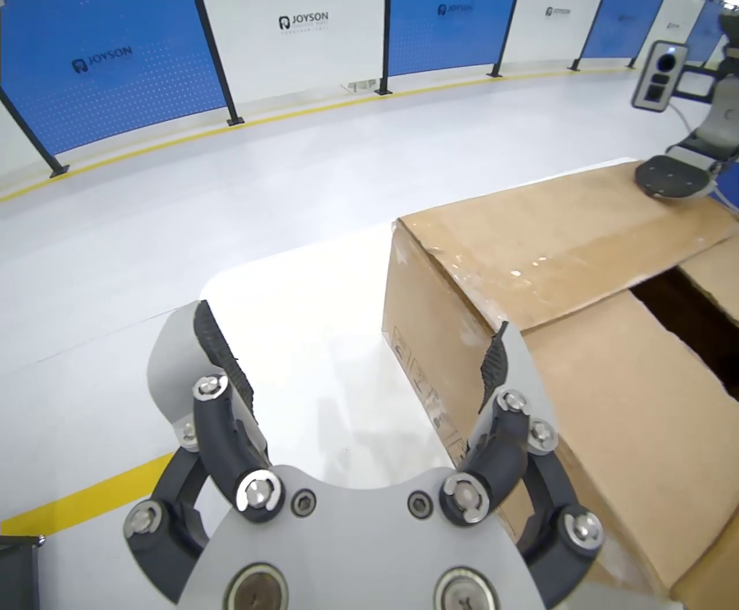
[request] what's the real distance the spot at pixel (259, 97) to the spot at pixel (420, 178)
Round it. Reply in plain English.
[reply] The actual distance between the spot at pixel (259, 97) and the spot at pixel (420, 178) is close to 1.6 m.
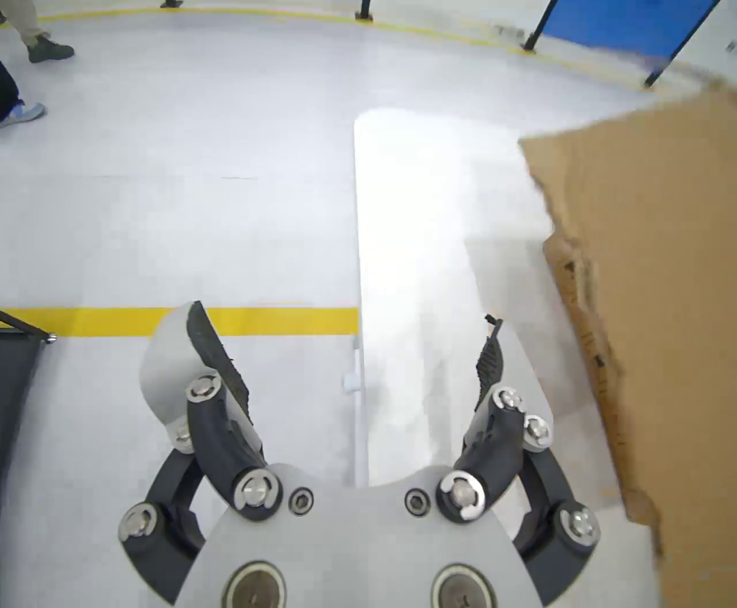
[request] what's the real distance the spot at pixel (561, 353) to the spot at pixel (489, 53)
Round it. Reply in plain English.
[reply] The actual distance between the spot at pixel (561, 353) and the spot at pixel (489, 53) is close to 2.9 m.
